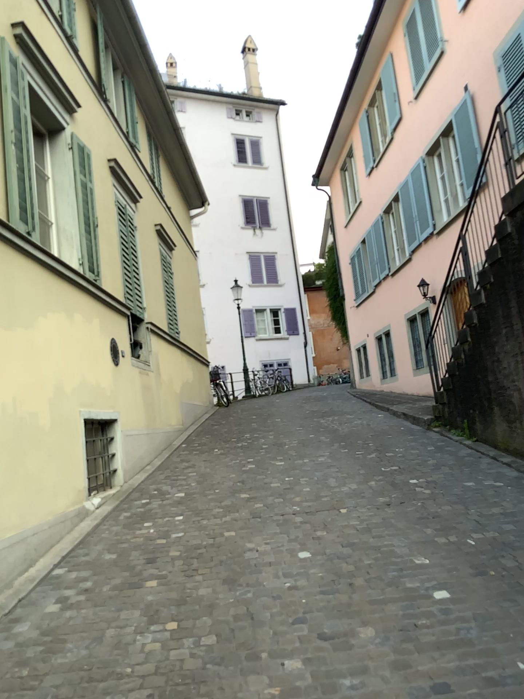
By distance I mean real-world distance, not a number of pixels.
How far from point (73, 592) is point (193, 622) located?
0.97 m

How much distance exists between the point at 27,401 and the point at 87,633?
197 cm

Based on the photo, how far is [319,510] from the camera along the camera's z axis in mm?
4930

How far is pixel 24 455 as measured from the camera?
4.32 m

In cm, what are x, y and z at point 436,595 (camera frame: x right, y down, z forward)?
(98, 139, 324)

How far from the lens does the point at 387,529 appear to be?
4.34 metres

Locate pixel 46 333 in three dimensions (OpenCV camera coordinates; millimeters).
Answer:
(-1872, -124, 4977)

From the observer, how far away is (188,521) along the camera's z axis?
4.94m

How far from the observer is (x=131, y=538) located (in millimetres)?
4602

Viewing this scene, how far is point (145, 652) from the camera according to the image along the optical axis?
9.39 feet

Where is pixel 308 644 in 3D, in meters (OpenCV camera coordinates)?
(0.22, 1.46, 2.83)

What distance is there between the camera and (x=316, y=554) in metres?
3.98

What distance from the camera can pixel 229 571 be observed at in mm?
3814

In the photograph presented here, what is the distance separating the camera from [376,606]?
3.17 meters
